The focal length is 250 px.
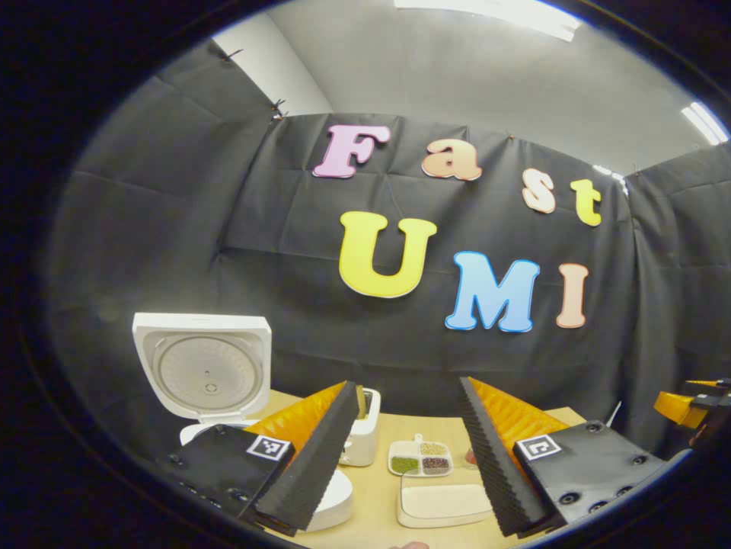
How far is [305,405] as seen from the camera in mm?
116

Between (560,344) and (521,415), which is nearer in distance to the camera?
(521,415)

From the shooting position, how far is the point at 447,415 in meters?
0.837

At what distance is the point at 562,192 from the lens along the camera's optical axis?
817 mm

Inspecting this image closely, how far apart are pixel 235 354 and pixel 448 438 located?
685mm

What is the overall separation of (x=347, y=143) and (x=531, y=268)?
105.5 cm

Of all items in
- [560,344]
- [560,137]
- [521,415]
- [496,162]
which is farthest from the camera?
[560,137]

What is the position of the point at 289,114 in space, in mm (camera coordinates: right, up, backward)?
(-526, 1113, -1153)

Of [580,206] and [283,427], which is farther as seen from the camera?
[580,206]

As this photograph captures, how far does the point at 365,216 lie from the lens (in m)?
0.952

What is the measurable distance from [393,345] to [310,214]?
0.686 metres

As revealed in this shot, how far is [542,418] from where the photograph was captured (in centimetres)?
7.0

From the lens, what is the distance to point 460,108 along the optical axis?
1.991m

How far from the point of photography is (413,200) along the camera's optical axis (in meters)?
0.943

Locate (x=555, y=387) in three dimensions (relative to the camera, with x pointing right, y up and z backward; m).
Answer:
(0.846, -0.603, -0.743)

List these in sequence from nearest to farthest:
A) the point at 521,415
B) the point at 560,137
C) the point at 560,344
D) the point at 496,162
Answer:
the point at 521,415 → the point at 560,344 → the point at 496,162 → the point at 560,137

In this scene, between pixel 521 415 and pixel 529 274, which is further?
pixel 529 274

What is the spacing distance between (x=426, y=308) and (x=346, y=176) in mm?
718

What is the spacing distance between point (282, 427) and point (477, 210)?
1020 millimetres

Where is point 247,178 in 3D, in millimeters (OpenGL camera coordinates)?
(-599, 521, -1006)

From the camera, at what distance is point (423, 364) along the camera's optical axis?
2.864 ft

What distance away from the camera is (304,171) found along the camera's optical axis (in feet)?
3.301

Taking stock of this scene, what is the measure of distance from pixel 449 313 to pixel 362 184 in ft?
2.301
